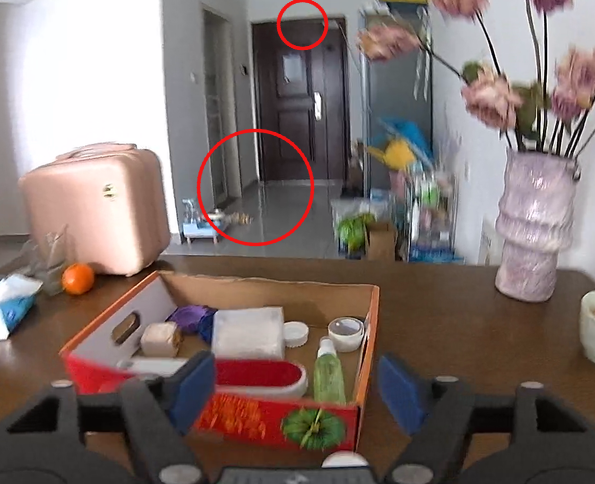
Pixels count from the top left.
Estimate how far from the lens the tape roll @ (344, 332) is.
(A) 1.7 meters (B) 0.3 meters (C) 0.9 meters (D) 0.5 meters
(D) 0.5 meters
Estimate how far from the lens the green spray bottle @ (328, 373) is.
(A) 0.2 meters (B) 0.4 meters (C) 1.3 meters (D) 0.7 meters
(B) 0.4 meters
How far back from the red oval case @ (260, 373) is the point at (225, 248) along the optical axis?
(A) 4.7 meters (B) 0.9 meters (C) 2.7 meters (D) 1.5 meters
(C) 2.7 meters
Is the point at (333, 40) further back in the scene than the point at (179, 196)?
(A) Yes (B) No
(A) Yes
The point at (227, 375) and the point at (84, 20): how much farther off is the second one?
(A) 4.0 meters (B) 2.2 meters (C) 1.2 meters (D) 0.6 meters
(B) 2.2 meters
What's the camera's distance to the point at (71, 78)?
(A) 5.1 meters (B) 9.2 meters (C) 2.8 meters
(C) 2.8 meters
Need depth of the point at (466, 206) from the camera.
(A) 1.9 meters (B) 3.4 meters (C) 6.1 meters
(A) 1.9 meters
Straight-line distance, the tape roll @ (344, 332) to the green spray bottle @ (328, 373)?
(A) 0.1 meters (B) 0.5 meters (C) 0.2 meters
(A) 0.1 meters
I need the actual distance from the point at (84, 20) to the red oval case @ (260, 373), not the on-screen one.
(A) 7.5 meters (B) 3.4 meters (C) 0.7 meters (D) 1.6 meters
(B) 3.4 meters
